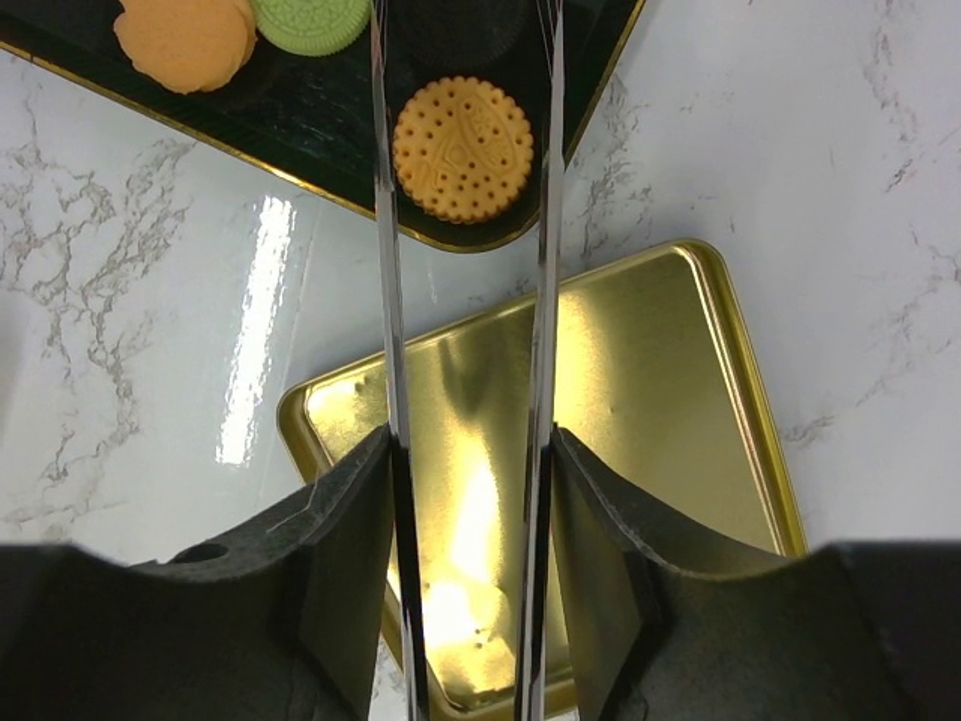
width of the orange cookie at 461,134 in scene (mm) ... 47
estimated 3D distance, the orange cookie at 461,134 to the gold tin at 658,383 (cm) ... 12.0
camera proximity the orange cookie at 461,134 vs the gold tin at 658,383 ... orange cookie
